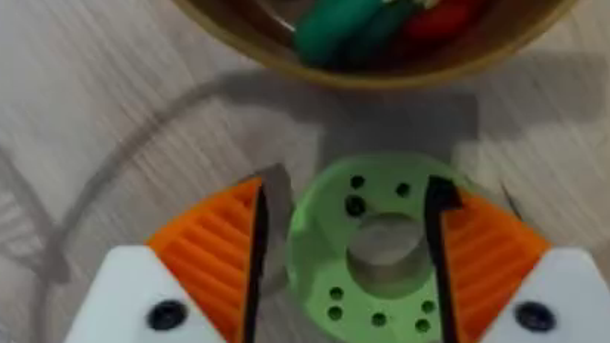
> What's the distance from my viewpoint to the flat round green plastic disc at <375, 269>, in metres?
0.240 metres.
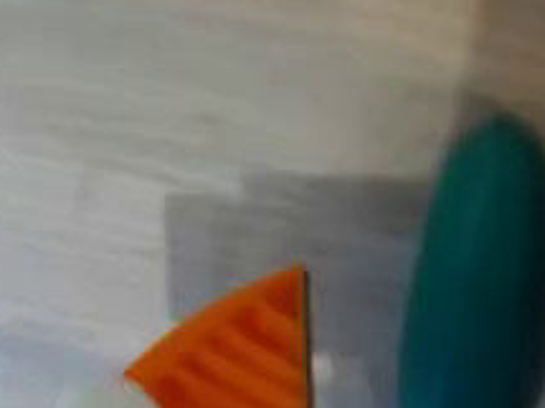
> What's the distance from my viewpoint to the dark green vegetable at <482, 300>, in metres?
0.191 metres.
